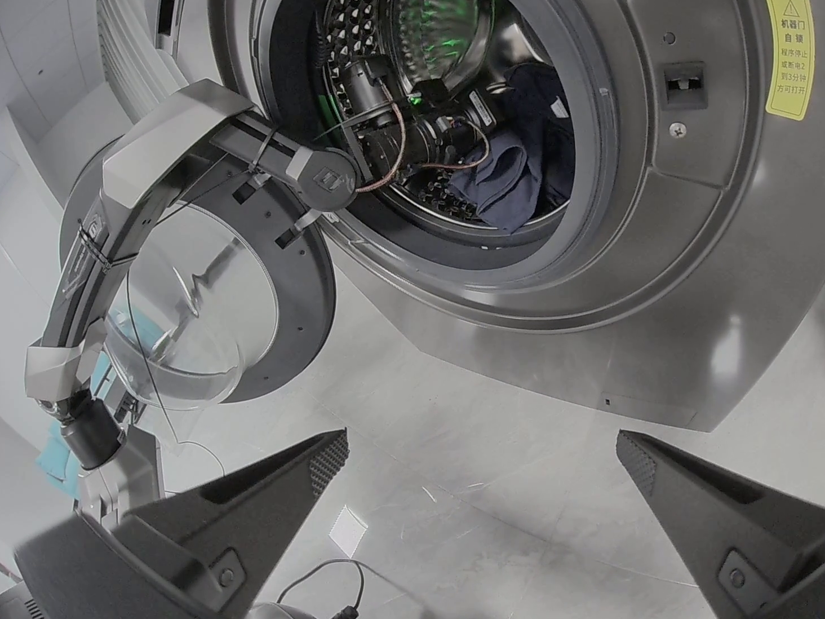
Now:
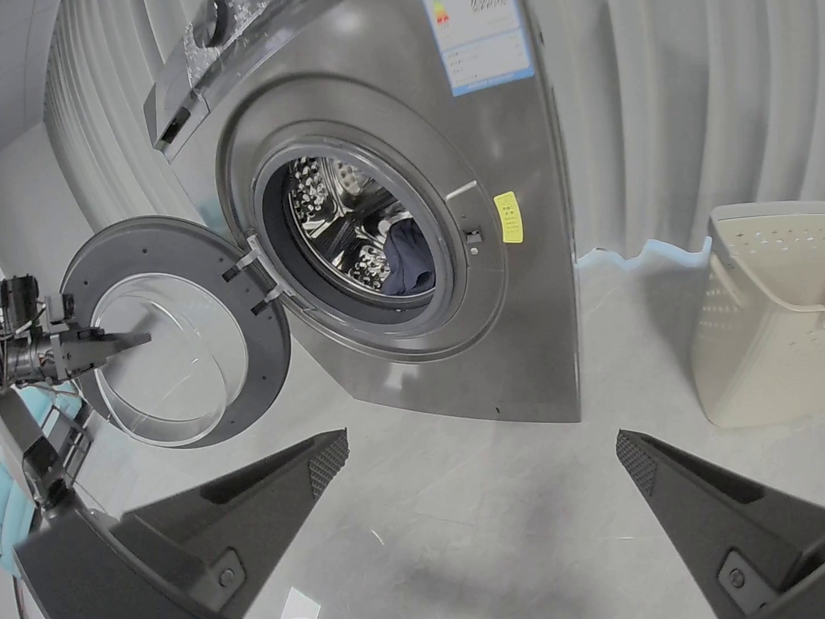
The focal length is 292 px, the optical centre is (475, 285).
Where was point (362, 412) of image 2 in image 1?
[427, 368]
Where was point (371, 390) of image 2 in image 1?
[441, 344]
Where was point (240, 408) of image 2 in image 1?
[273, 363]
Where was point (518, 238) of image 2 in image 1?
[798, 108]
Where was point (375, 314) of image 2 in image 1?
[453, 253]
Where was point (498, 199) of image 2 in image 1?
out of view
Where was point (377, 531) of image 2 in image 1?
[428, 520]
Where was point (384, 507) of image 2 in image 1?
[440, 492]
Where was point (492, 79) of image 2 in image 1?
out of view
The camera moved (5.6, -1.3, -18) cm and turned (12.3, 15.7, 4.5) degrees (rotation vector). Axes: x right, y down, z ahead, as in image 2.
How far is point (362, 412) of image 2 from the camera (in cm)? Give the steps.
Match in image 1: (427, 368)
Lens distortion: too large to triangulate
Depth ≈ 72.8 cm
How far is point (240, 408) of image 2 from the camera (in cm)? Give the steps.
Match in image 1: (273, 363)
Lens distortion: too large to triangulate
Depth ≈ 44.6 cm
